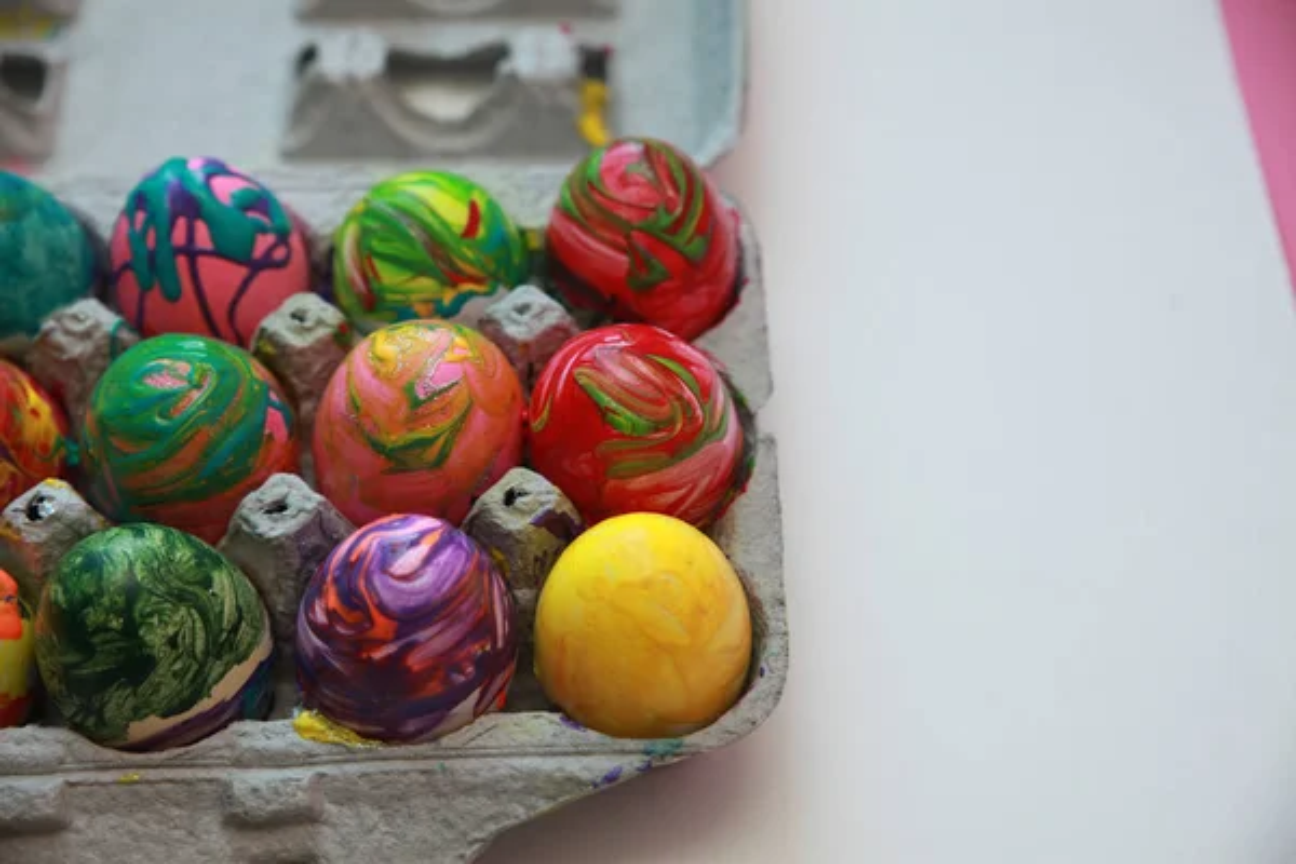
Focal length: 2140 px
**The yellow painted egg seen at column 642, row 629 to the green and orange striped egg seen at column 426, row 251, how far? Tell me briefly.**
Looks like 11.3 cm.

**What depth would a depth sensor at the camera report for point column 1251, row 670? Tell me briefly.**
Roughly 47.9 cm from the viewpoint.

**Give me the depth of the painted easter egg seen at column 152, row 640. Tell me briefly.**
Roughly 41.8 cm.

**whats closer to the camera point column 828, row 117 or the yellow painted egg seen at column 642, row 629
Tell me briefly.**
The yellow painted egg seen at column 642, row 629.

**I need to know: is the green and orange striped egg seen at column 426, row 251 nearer the camera than the purple swirled egg seen at column 407, row 631 is? Answer yes or no.**
No.

**What is the true 3D distance from the purple swirled egg seen at column 407, row 631 to the painted easter egg seen at column 152, row 640? Tell me briefly.**
Estimated: 5.0 cm.

**For this image, determine the depth of point column 452, row 381. Tell me briefly.**
Maybe 45.2 cm.

